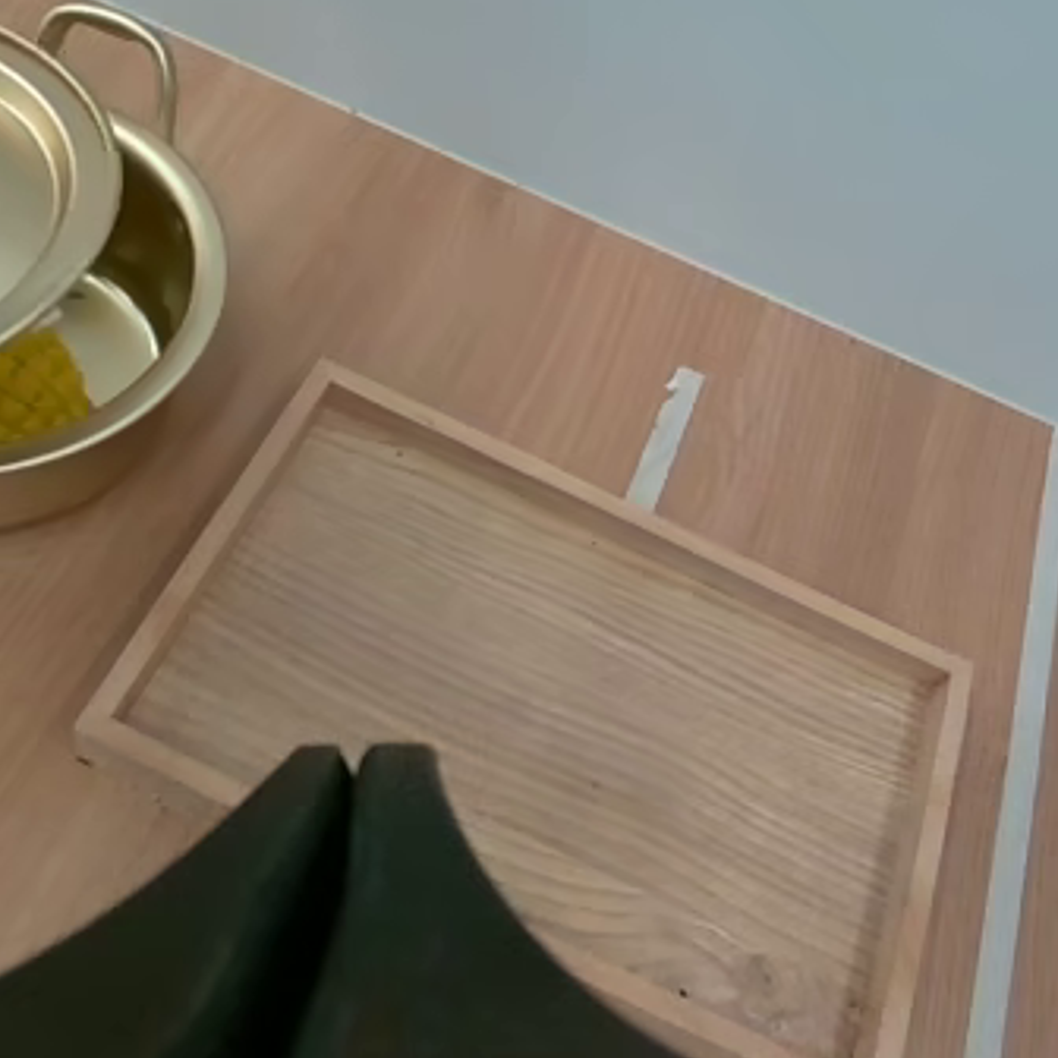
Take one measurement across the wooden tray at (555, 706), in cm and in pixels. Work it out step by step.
True size ~ 26.1 cm
Opposite edges: (199, 537), (931, 910)
Size in the image = sqrt((931 - 199)**2 + (910 - 537)**2) = 822 px
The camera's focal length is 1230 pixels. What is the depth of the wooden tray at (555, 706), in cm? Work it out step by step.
Distance = focal length * true size / size in the image = 1230 * 26.1 / 822 = 39.1 cm
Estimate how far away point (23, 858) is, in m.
0.357
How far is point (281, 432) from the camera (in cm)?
42.5
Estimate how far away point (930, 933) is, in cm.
40.0
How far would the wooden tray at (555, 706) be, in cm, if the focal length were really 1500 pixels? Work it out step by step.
Distance = focal length * true size / size in the image = 1500 * 26.1 / 822 = 47.6 cm
